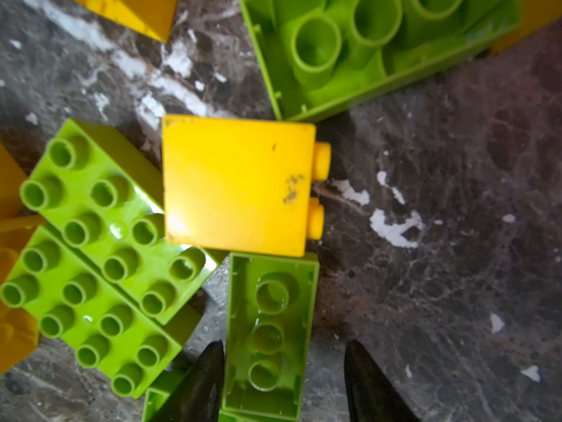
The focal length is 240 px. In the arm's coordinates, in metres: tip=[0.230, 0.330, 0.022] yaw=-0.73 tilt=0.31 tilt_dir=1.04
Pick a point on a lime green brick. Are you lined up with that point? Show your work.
Lime green brick: pixel (272, 283)
Where the gripper would land: (283, 351)
Gap right in the picture ≈ -0.004 m
Gap up in the picture ≈ 0.027 m
Picture right, in the arm's axes = (cos(yaw), sin(yaw)) = (cos(-0.73), sin(-0.73)) = (0.745, -0.667)
Picture up, in the arm's axes = (-sin(yaw), cos(yaw)) = (0.667, 0.745)
Move = gap right · picture right + gap up · picture up = -0.004 · (0.745, -0.667) + 0.027 · (0.667, 0.745) = (0.015, 0.023) m
Target = tip + move = (0.230, 0.330) + (0.015, 0.023) = (0.245, 0.353) m
Distance to move = √(0.015² + 0.023²) = 0.027 m
Lined up (within 0.02 m)? 0.027 ≥ 0.02, so no
